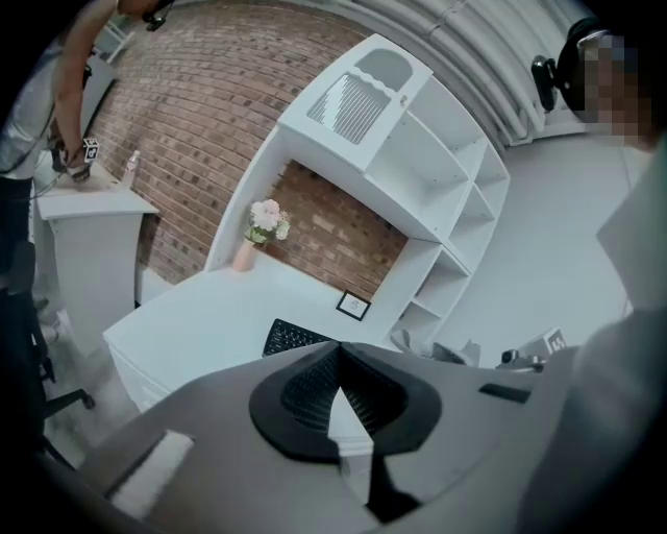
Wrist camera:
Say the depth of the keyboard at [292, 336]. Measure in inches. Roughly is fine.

15 in.

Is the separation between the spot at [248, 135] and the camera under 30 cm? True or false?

False.

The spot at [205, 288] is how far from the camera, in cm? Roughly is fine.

36 cm.

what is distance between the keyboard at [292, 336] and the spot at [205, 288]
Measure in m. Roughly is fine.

0.28 m.

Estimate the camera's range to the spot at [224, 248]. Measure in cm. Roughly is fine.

48 cm.

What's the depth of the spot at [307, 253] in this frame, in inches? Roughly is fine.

31 in.

